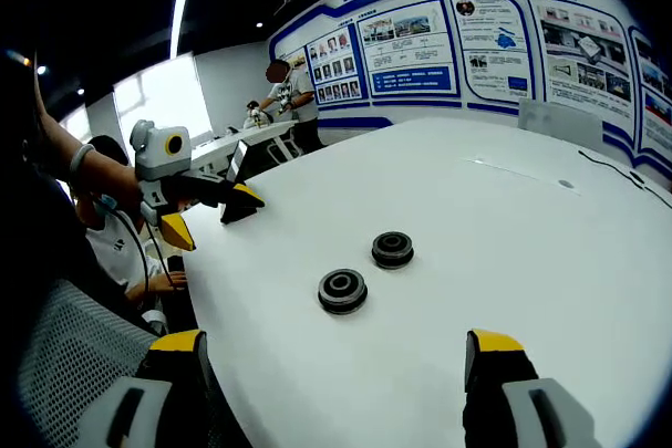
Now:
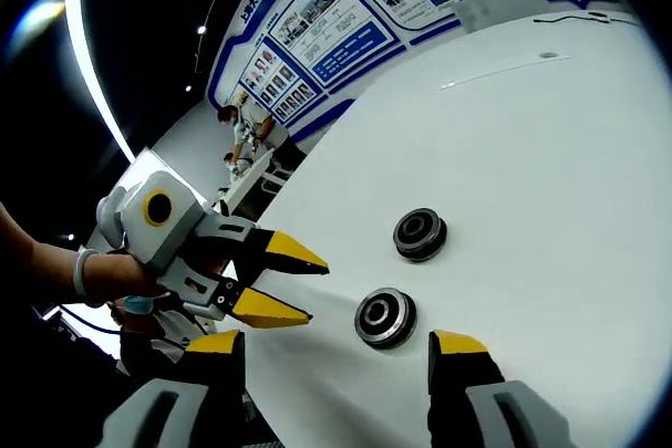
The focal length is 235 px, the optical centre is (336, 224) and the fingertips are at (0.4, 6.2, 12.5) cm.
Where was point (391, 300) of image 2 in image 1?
[354, 280]
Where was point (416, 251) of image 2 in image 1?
[384, 258]
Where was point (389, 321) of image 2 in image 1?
[346, 292]
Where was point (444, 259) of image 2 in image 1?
[405, 274]
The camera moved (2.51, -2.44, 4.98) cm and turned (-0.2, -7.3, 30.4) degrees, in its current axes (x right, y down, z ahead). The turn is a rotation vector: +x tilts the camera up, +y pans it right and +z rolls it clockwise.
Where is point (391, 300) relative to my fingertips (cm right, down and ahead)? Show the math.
In image 1: (354, 280)
Lens distortion: too large to triangulate
Depth ~ 15.0 cm
Right of the camera ~ 3.7 cm
Down from the camera ~ 5.1 cm
Offset = (right, down, depth) - fingertips = (3.7, 5.1, 15.0) - (0.4, 6.2, 12.5) = (3.3, -1.1, 2.5) cm
Between the fingers? no
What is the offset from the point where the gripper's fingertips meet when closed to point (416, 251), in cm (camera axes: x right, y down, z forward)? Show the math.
In image 1: (384, 258)
Lens distortion: small
With the camera's turn undone = (384, 258) rotated by (0.2, 7.3, -30.4) degrees = (426, 220)
Parallax in y = 220 - 251 = -31 px
Pixels from centre = 220 - 224 = -4 px
Depth = (focal length * move down - pixels from centre * move ahead) / parallax = (235 * (-2.44) - (-4) * 4.98) / (-31) = (-573.4 - (-19.92)) / (-31) = -553.48 / (-31) = 17.9 cm
Right of the camera ~ 6.4 cm
Down from the camera ~ 2.1 cm
Offset = (right, down, depth) - fingertips = (6.4, 2.1, 17.9) - (0.4, 6.2, 12.5) = (6.0, -4.1, 5.4) cm
Between the fingers? no
